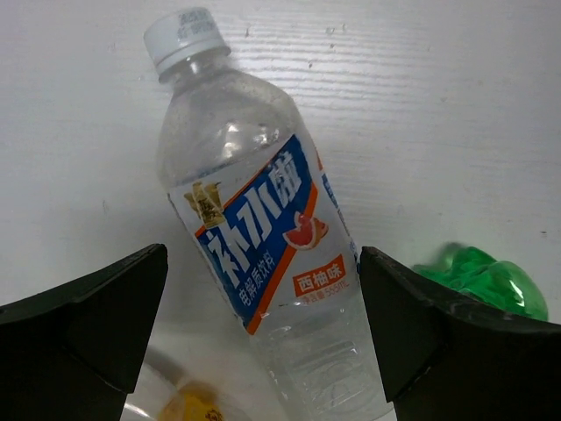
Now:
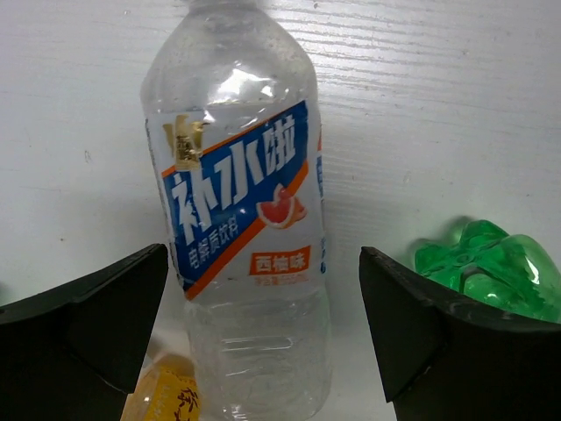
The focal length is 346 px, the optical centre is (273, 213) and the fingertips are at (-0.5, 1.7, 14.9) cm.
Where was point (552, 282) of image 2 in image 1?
[536, 303]
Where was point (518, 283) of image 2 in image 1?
[506, 306]
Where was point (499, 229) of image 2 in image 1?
[486, 255]
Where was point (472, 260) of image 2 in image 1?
[464, 286]
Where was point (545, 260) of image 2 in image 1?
[529, 284]
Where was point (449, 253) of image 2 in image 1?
[442, 278]
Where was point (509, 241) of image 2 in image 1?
[496, 267]
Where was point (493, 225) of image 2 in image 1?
[481, 252]
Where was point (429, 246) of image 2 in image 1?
[423, 272]
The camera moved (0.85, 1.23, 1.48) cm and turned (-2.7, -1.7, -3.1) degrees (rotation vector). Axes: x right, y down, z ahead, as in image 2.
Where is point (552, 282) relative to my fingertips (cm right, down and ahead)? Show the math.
Same point in image 1: (536, 303)
Lens distortion: small
Without the rotation = (536, 303) rotated by (2.7, 1.7, 3.1) degrees = (544, 302)
Shift in y = 302 - 282 = 20 px
Pixels from centre = 302 - 213 = 89 px
Depth = (focal length * move down - pixels from centre * move ahead) / shift = (346 * 1.23 - 89 * 1.48) / 20 = (425.58 - 131.72) / 20 = 293.86 / 20 = 14.7 cm
Right of the camera ~ 12.0 cm
Down from the camera ~ 3.0 cm
Offset = (right, down, depth) - fingertips = (12.0, 3.0, 14.7) - (-0.5, 1.7, 14.9) = (12.5, 1.3, -0.2) cm
Between the fingers? no
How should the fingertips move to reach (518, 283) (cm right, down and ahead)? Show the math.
Same point in image 1: (506, 306)
Lens distortion: small
Without the rotation = (506, 306) rotated by (2.7, 1.7, 3.1) degrees = (513, 303)
Shift in y = 303 - 283 = 20 px
Pixels from centre = 303 - 213 = 90 px
Depth = (focal length * move down - pixels from centre * move ahead) / shift = (346 * 1.23 - 90 * 1.48) / 20 = (425.58 - 133.2) / 20 = 292.38 / 20 = 14.6 cm
Right of the camera ~ 10.5 cm
Down from the camera ~ 3.0 cm
Offset = (right, down, depth) - fingertips = (10.5, 3.0, 14.6) - (-0.5, 1.7, 14.9) = (11.0, 1.3, -0.3) cm
Between the fingers? no
